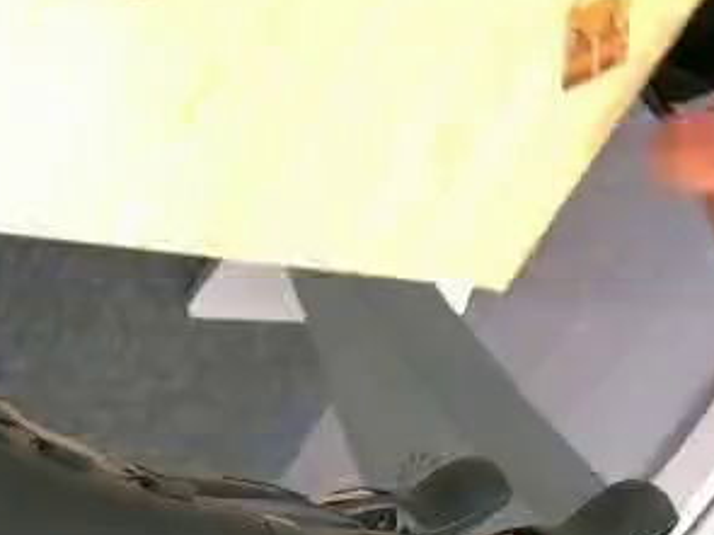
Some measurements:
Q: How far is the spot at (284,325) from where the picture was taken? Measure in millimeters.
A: 1796 mm.
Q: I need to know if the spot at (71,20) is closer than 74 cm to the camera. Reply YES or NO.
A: YES.
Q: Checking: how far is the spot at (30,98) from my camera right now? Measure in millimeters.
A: 442 mm.
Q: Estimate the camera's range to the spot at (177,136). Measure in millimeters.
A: 489 mm.
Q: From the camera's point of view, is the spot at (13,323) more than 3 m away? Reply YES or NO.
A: NO.
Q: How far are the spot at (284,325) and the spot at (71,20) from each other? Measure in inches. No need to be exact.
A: 54 in.
